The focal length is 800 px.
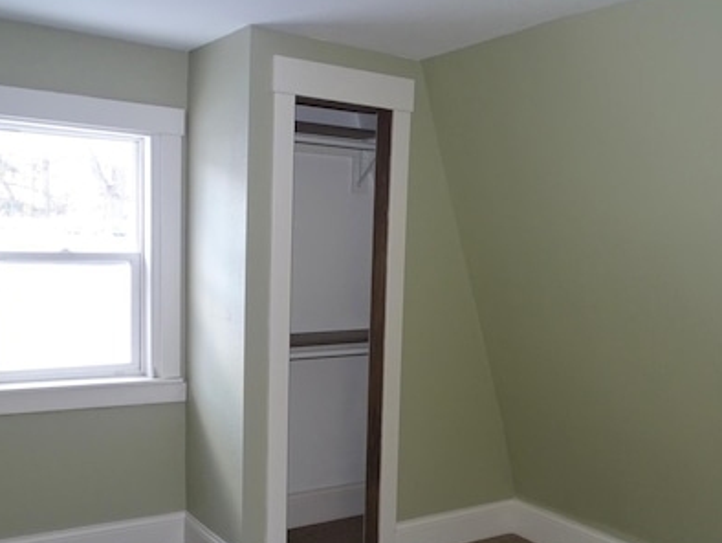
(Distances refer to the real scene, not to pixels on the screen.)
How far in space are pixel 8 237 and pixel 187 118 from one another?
96 cm

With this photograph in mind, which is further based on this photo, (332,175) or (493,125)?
(332,175)

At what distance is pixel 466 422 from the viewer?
4.03 metres

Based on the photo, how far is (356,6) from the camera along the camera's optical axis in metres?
2.94

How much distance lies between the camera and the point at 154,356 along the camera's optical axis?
3833 mm

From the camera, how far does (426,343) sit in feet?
12.7

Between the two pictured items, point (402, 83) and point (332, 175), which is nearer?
point (402, 83)

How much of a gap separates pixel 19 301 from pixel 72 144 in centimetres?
74

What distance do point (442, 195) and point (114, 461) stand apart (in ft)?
6.51

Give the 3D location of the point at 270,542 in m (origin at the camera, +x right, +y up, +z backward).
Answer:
(-0.39, -1.18, -3.43)

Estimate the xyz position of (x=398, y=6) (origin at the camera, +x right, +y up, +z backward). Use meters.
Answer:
(0.14, 0.93, -2.89)

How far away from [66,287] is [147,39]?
3.79 feet

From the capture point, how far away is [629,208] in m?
2.94

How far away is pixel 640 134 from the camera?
276 centimetres

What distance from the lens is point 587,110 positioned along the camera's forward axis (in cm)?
291

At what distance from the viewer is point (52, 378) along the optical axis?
3.66 m

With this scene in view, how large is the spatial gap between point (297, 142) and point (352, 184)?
0.40 meters

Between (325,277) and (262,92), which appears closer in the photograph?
(262,92)

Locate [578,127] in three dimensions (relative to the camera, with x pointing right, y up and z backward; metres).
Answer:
(0.81, 0.53, -2.98)

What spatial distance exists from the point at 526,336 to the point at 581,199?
0.87m

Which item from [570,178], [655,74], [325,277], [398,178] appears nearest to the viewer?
[655,74]

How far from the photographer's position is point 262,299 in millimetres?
3378

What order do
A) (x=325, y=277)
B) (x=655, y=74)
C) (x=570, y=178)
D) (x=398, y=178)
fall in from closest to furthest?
(x=655, y=74)
(x=570, y=178)
(x=398, y=178)
(x=325, y=277)
